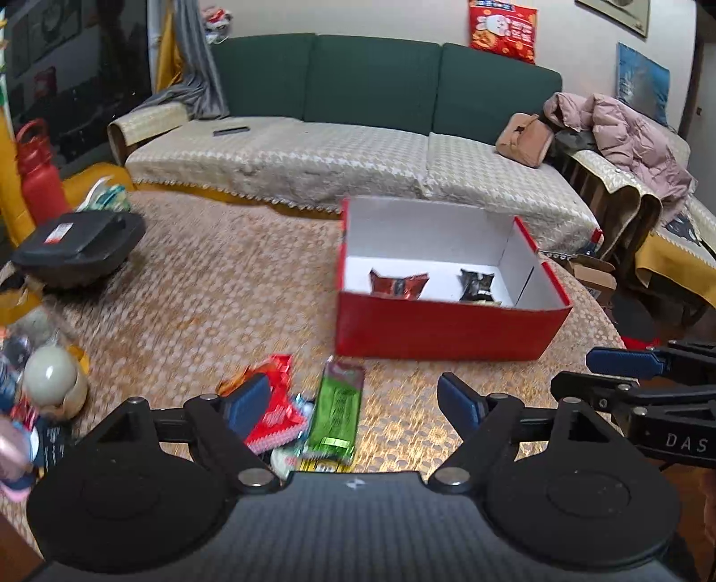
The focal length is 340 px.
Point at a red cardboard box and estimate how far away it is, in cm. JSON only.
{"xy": [447, 332], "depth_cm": 35.9}
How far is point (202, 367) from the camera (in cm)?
37.0
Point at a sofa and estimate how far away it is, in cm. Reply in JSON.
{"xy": [358, 152], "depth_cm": 106.9}
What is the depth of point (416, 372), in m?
0.39
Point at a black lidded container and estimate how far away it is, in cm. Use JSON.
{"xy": [79, 246], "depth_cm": 37.4}
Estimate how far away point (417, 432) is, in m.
0.33
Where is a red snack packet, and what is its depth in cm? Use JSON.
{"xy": [397, 284], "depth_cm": 39.7}
